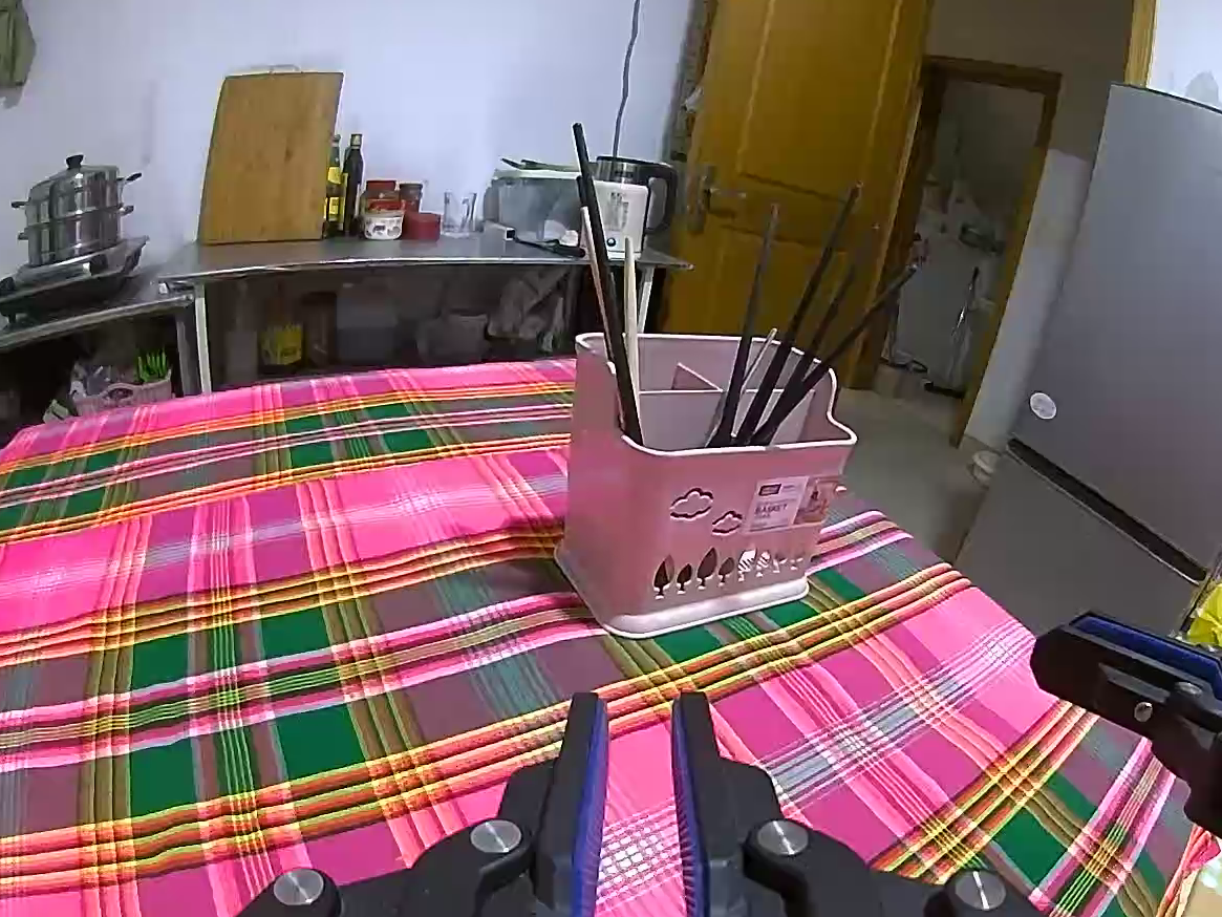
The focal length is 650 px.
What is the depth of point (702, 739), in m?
0.103
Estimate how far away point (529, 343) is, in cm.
170.1
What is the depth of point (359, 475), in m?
0.442
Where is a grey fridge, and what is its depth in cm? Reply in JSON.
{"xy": [1180, 329], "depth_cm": 75.8}
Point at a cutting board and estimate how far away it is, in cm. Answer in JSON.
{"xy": [272, 135], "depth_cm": 111.4}
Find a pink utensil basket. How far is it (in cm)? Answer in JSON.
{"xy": [680, 533], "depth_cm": 33.2}
